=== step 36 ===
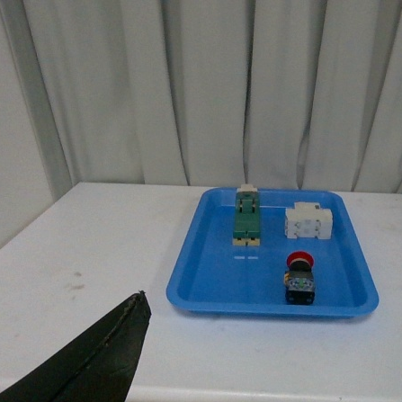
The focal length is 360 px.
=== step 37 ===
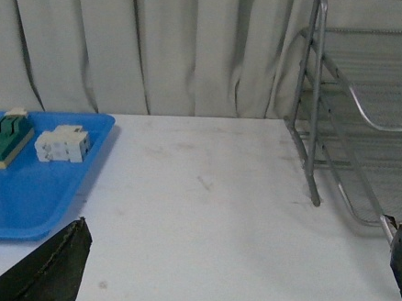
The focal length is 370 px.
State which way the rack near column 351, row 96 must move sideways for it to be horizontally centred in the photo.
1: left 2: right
1

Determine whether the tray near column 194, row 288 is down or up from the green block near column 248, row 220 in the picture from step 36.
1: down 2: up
1

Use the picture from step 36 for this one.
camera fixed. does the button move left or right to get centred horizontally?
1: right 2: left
2

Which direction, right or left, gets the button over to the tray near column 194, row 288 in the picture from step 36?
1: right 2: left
2

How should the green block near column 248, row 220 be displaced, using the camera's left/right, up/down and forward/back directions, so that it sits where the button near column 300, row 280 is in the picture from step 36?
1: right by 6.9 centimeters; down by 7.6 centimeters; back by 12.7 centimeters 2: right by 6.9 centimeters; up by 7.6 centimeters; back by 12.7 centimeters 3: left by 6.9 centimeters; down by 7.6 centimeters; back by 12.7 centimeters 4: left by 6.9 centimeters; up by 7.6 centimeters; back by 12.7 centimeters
1

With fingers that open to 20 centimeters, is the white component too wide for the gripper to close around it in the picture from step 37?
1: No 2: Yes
1

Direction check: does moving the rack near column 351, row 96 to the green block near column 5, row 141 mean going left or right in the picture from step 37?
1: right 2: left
2

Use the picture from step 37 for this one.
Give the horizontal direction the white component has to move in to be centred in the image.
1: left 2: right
2

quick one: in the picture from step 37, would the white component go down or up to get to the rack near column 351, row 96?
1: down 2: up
2

